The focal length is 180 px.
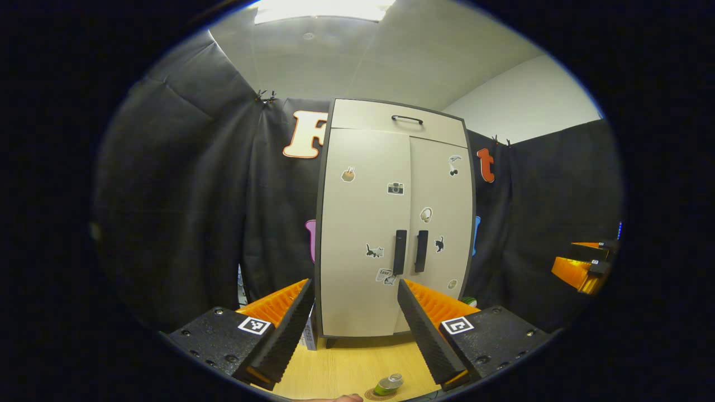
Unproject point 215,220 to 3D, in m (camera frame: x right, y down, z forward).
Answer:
(-0.533, 0.070, 0.520)

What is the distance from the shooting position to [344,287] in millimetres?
448

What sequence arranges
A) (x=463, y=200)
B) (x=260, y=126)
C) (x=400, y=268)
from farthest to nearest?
1. (x=260, y=126)
2. (x=463, y=200)
3. (x=400, y=268)

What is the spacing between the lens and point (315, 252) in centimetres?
45.4

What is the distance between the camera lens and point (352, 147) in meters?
0.486

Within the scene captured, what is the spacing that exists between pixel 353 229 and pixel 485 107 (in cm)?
222.2

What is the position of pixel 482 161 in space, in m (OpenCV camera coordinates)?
(0.721, -0.279, 0.813)

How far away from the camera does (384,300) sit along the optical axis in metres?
0.453

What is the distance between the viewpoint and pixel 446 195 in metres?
0.507

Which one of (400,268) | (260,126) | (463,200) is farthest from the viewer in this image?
(260,126)

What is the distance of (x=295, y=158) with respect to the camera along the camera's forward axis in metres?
0.788

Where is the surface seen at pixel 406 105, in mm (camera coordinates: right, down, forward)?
(182, -410, 542)

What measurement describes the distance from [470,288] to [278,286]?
1082 mm

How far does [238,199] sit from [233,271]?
36.2 centimetres

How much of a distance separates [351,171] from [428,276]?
1.414 ft

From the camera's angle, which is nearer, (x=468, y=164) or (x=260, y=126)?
(x=468, y=164)

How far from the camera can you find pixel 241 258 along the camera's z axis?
0.664 metres

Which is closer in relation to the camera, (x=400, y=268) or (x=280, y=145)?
(x=400, y=268)

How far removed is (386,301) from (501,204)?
0.915 meters

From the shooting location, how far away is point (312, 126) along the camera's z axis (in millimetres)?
795

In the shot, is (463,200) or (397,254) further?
(463,200)

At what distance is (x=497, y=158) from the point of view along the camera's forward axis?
81.8 cm

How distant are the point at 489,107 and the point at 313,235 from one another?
228.7 centimetres
